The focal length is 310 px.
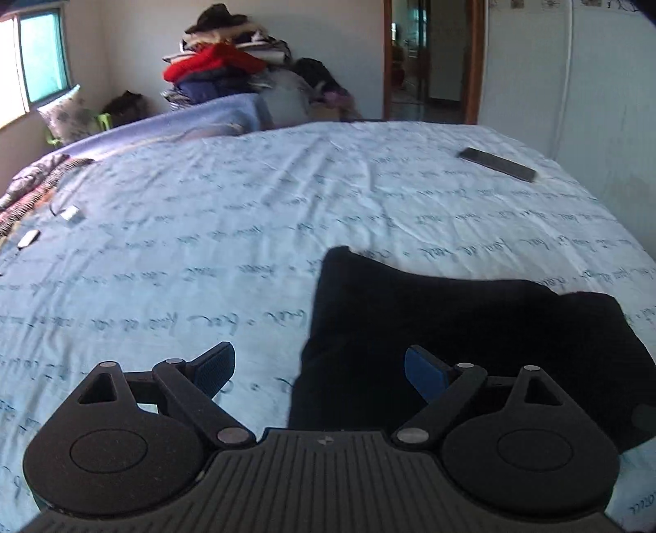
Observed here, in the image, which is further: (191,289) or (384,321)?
(191,289)

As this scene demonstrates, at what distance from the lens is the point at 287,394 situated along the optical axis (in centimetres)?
20.1

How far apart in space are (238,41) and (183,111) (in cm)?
110.2

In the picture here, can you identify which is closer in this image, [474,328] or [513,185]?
[474,328]

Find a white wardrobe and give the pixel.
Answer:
(575,83)

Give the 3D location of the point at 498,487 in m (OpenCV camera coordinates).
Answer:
(0.033, 0.040, 0.040)

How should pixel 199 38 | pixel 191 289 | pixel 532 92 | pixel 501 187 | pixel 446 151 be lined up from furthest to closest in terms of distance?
pixel 199 38, pixel 532 92, pixel 446 151, pixel 501 187, pixel 191 289

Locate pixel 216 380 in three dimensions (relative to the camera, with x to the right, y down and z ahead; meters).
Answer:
(-0.045, 0.045, 0.118)

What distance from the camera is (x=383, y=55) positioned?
2.051 metres

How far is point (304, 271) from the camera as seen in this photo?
0.299 m

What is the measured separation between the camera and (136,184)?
0.513 m

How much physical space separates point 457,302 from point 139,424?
8.97 inches

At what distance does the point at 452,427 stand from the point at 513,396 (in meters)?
0.023

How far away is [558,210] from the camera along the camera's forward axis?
36.5cm

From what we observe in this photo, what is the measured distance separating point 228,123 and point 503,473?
3.801 ft

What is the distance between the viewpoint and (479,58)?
116.9cm

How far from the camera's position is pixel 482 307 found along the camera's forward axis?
22.0 cm

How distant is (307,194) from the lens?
41.3 cm

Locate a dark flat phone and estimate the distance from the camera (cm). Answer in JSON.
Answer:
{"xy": [497, 165], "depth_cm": 48.9}
